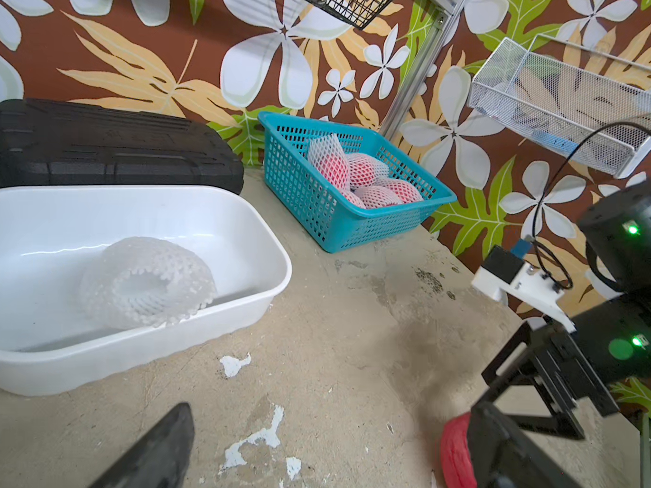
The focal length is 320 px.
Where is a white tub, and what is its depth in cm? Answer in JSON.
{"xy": [4, 355], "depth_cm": 17.8}
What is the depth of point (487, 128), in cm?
68.6
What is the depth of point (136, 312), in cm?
22.3
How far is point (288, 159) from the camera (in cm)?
48.6
